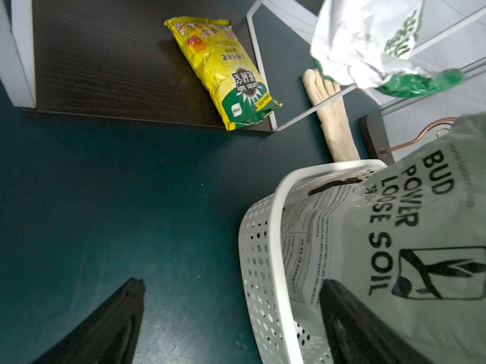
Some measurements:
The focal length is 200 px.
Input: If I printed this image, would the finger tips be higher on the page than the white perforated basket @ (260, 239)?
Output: no
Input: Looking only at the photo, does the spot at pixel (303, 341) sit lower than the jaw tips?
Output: yes
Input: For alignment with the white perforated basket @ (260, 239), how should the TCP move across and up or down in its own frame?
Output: 2.5cm right, 4.4cm down
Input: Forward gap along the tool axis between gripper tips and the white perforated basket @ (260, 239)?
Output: 8.0cm
